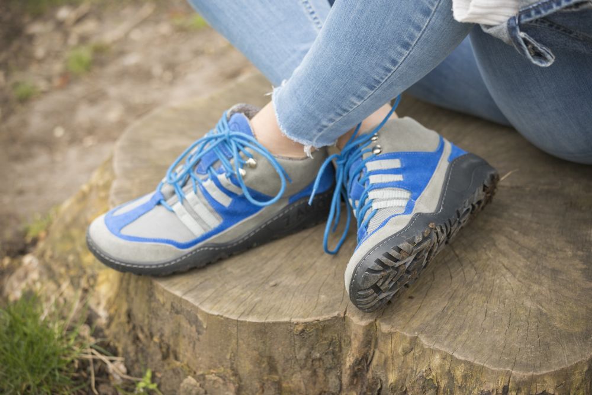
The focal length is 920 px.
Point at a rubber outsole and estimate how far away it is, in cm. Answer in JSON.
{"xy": [239, 245], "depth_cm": 90.5}
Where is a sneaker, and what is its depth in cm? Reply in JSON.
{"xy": [212, 204], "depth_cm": 88.3}
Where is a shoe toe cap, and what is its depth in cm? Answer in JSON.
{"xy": [127, 247], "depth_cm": 88.1}
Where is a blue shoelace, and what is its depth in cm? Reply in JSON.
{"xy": [346, 182], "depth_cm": 89.7}
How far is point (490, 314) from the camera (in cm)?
78.7
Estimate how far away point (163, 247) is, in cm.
88.1
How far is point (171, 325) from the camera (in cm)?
90.4
